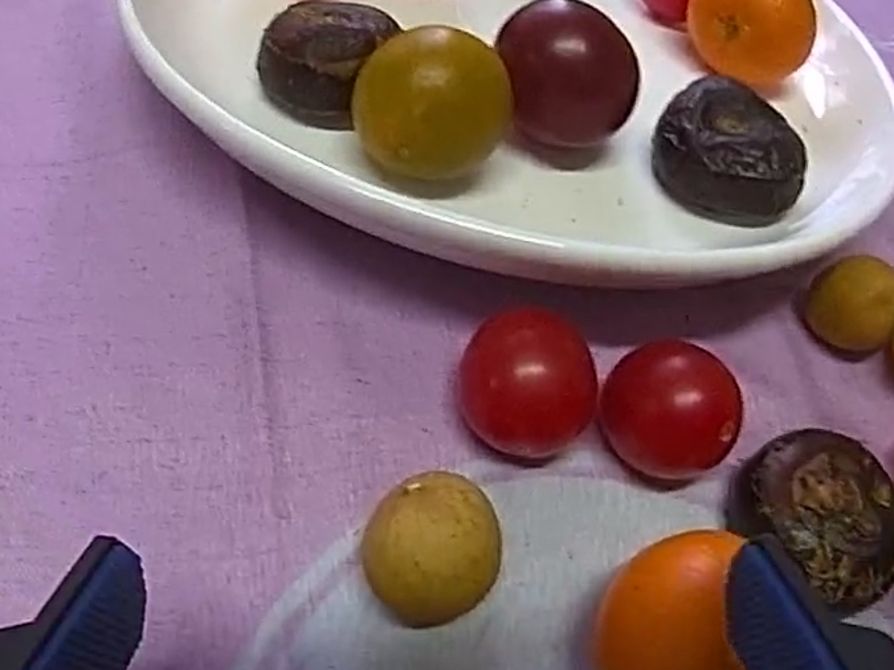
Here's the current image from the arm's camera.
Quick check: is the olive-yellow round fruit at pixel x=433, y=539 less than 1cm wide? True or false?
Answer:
false
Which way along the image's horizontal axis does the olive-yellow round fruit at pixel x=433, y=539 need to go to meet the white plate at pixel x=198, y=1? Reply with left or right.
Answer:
left
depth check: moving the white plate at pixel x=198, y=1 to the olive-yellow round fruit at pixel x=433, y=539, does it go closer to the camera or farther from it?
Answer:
closer
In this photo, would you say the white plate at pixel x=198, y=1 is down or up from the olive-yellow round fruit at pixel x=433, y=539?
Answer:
up
